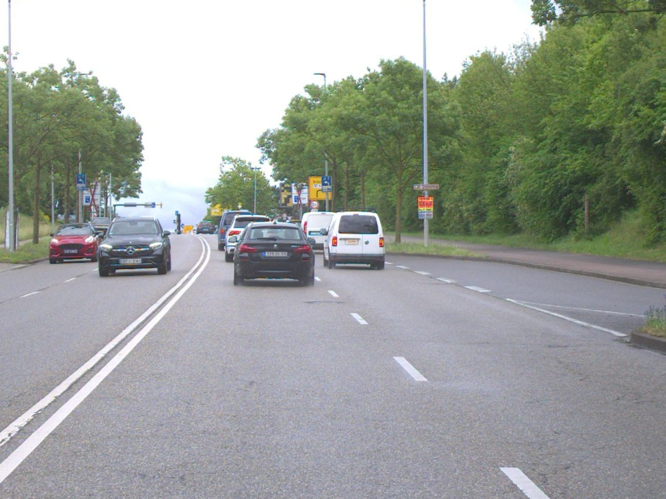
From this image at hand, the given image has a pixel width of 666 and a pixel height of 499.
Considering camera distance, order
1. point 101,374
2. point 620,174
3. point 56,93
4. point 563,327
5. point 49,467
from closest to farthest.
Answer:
point 49,467, point 101,374, point 563,327, point 620,174, point 56,93

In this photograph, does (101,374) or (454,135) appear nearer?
(101,374)

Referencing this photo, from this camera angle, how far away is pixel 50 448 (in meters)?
11.9

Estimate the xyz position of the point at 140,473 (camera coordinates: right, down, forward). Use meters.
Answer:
(-1.18, 1.37, 10.76)

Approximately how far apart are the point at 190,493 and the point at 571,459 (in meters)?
2.99

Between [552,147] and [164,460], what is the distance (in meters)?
59.8

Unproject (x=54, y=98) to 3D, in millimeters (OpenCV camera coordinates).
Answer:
(-11675, -6277, 73221)

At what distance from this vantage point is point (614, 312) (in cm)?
2970

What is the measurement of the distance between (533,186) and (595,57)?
10.1 metres

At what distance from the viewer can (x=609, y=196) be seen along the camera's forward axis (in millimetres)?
64493

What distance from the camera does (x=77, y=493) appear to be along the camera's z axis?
32.8 ft

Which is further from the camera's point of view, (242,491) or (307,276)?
(307,276)

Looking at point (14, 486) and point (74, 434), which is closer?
point (14, 486)

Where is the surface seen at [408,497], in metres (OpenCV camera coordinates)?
(0.42, 1.38, 9.85)

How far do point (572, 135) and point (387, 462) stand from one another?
57.7m

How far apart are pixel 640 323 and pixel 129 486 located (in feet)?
56.1

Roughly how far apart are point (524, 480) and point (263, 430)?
283 cm

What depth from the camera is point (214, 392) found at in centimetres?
1581

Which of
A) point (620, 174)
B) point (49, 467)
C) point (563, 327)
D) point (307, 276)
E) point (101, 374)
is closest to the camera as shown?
point (49, 467)

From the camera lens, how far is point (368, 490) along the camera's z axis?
1022cm

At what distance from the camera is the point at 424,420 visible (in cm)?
1403

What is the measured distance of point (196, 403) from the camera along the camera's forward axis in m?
14.9

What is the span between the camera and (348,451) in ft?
39.1
